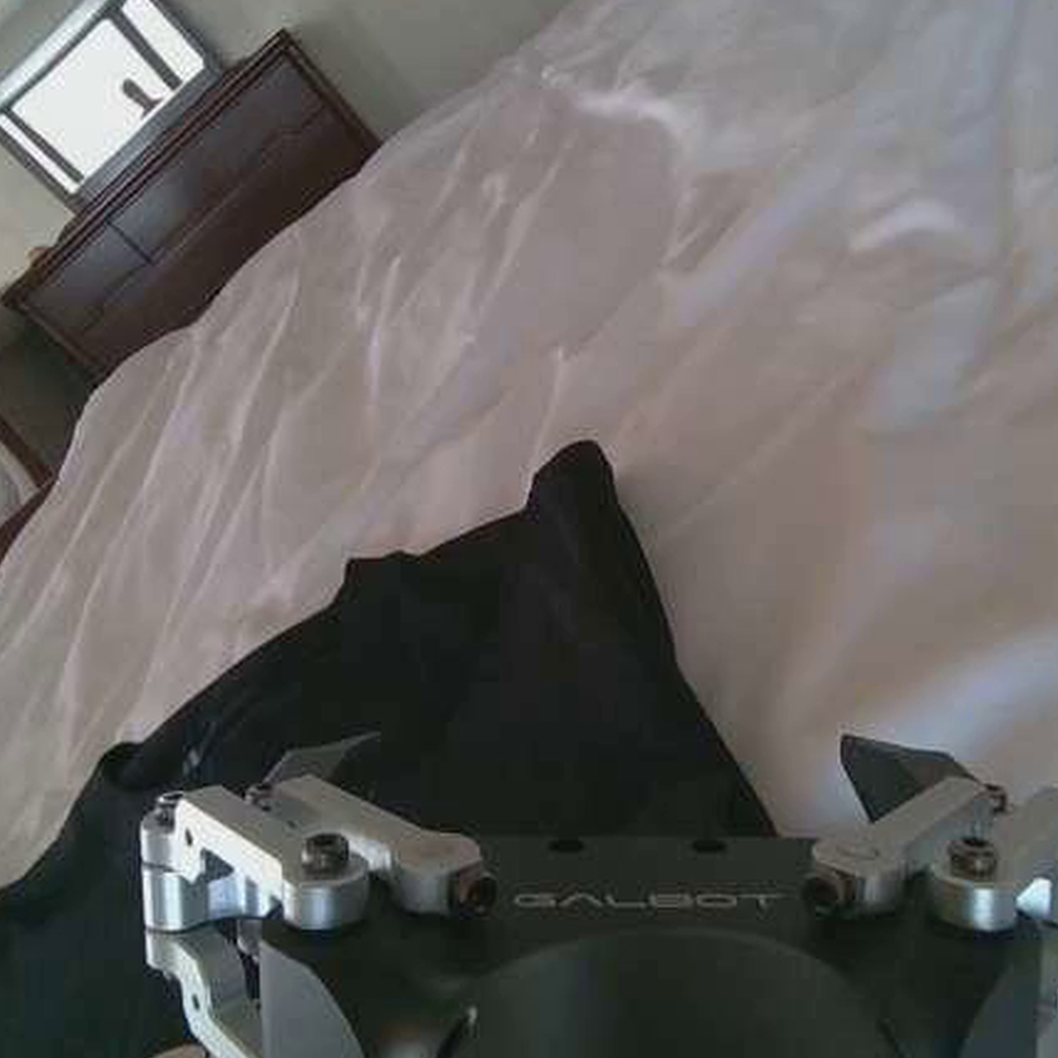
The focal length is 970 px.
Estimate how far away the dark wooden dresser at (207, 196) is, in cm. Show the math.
True span: about 111.3 cm
Edge pixels: (53, 337), (329, 86)
Apparent span = sqrt((329 - 53)^2 + (337 - 86)^2) = 373 px
Depth = focal length * true span / apparent span = 970 * 111.3 / 373 = 289.4 cm
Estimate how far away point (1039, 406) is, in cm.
28.4
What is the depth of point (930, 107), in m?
0.418
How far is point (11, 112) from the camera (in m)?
2.983
